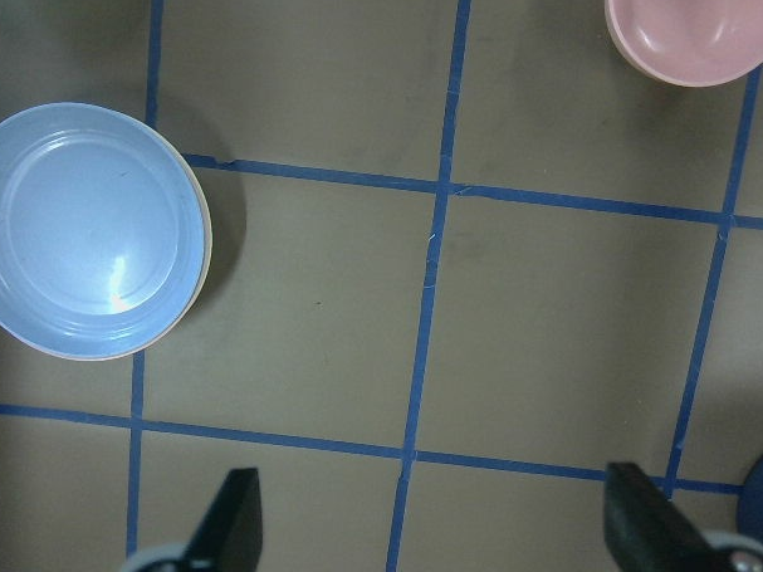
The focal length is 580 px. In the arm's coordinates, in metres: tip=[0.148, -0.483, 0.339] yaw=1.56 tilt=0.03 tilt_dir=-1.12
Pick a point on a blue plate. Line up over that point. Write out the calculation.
Blue plate: pixel (97, 220)
Spot straight below the gripper: (411, 295)
Error right in the image ≈ -0.264 m
Error up in the image ≈ 0.068 m
Image right, in the arm's axes = (cos(yaw), sin(yaw)) = (cos(1.56), sin(1.56)) = (0.011, 1.000)
Image up, in the arm's axes = (-sin(yaw), cos(yaw)) = (-1.000, 0.011)
Move = error right · image right + error up · image up = -0.264 · (0.011, 1.000) + 0.068 · (-1.000, 0.011) = (-0.071, -0.263) m
Target = tip + move = (0.148, -0.483) + (-0.071, -0.263) = (0.077, -0.746) m
Distance to move = √((-0.071)² + (-0.263)²) = 0.272 m
Already lined up (within 0.02 m)? 0.272 ≥ 0.02, so no
